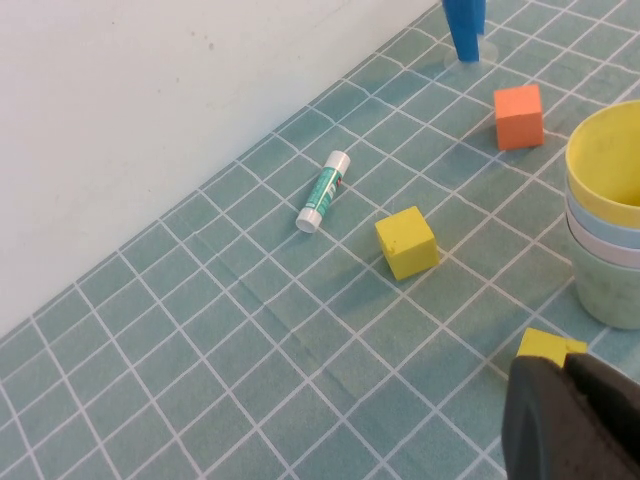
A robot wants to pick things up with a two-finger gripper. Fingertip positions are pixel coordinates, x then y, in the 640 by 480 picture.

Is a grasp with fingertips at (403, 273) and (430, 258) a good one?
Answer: No

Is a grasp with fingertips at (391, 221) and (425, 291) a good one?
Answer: Yes

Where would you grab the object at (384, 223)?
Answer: [[375, 268], [444, 238]]

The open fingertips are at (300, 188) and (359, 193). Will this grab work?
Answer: Yes

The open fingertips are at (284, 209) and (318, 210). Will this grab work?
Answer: No

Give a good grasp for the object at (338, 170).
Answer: [[308, 192], [347, 197]]

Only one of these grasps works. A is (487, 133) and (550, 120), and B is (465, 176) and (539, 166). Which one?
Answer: A

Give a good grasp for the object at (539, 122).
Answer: [[483, 130], [554, 121]]

